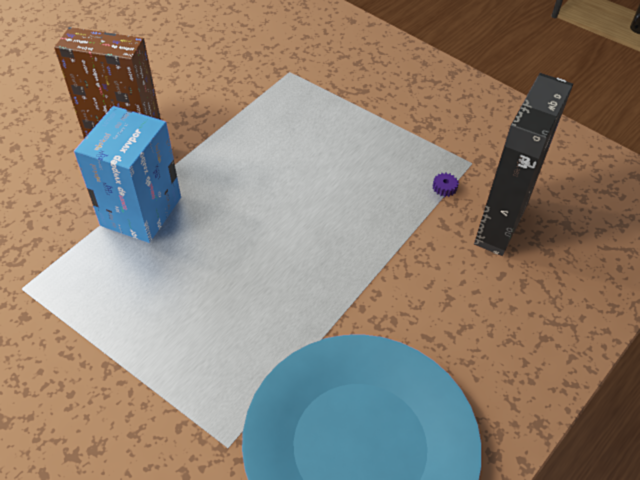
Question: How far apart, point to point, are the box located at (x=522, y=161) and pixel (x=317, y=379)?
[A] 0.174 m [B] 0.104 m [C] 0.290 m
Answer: C

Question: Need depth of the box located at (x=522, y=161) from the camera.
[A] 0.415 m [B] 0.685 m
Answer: B

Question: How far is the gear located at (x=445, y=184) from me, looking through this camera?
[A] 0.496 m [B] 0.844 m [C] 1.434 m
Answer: B

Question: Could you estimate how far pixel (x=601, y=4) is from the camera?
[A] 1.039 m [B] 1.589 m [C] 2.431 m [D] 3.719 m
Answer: C

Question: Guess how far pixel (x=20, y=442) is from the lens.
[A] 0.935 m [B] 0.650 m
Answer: B

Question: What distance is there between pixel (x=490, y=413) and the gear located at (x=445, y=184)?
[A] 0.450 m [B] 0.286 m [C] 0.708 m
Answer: B

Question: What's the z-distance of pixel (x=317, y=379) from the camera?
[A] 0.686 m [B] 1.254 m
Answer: A

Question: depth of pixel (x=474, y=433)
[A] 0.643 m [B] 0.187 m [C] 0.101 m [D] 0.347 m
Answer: A

